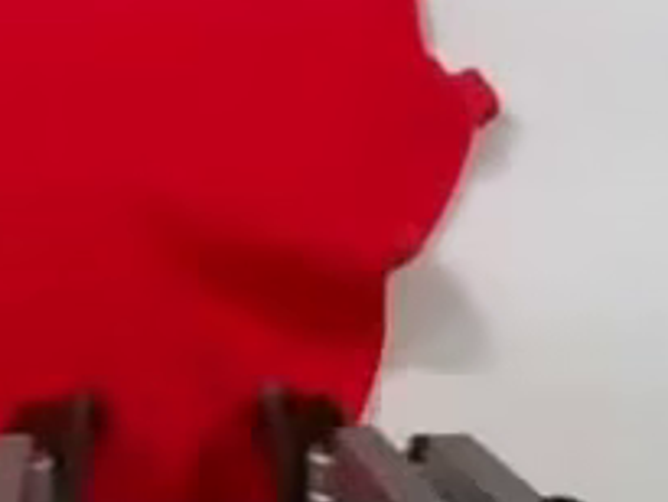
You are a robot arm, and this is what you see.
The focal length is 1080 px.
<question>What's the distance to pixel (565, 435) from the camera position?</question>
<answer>Maybe 24.2 centimetres.</answer>
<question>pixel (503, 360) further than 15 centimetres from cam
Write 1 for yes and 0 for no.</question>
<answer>1</answer>
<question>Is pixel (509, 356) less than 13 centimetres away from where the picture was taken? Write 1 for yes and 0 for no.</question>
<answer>0</answer>
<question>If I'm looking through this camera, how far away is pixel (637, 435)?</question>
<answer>Estimated at 24.3 centimetres.</answer>
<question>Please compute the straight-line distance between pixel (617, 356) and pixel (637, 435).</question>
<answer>2.7 centimetres</answer>
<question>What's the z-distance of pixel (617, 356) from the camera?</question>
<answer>Roughly 26.6 centimetres.</answer>
